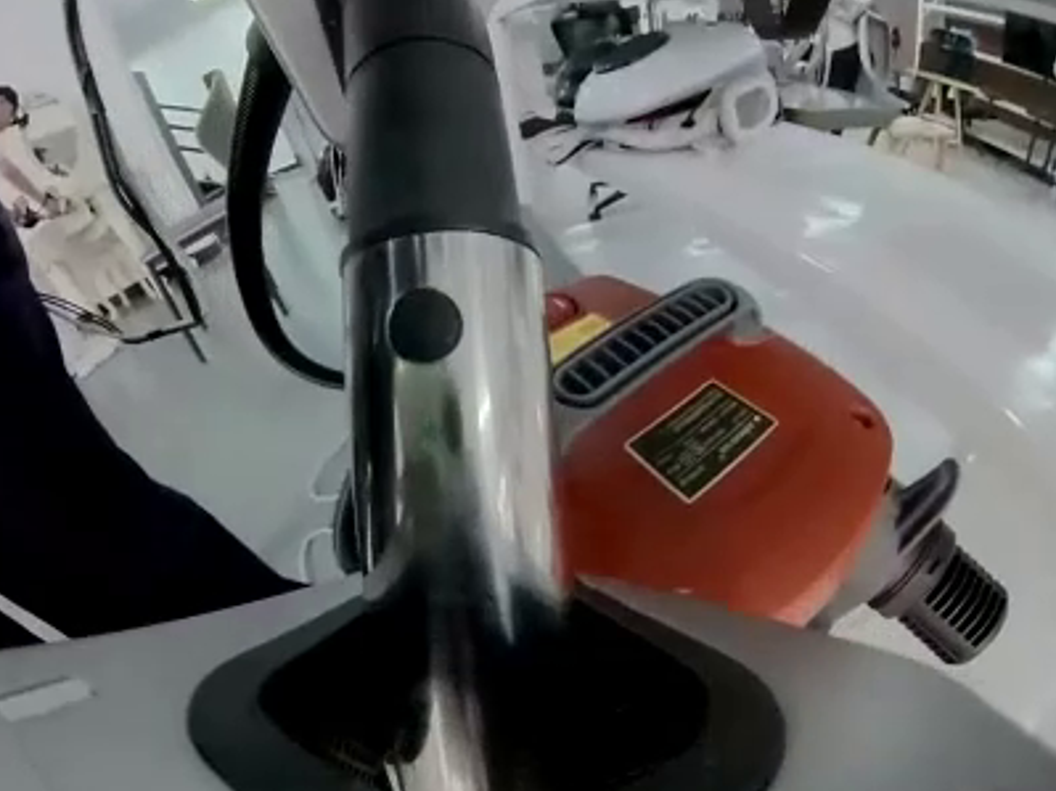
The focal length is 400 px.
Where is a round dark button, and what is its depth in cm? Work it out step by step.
Pixel: (427, 318)
Edges: (387, 325), (461, 325)
Apparent size = 461 - 387 = 74 px
Actual size ≈ 1.5 cm
Depth = focal length · actual size / apparent size = 400 · 1.5 / 74 = 8.1 cm
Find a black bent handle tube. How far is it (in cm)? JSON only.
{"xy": [427, 130], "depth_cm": 8.8}
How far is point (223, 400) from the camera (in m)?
1.082
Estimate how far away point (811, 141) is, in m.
0.668
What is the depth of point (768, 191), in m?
0.519
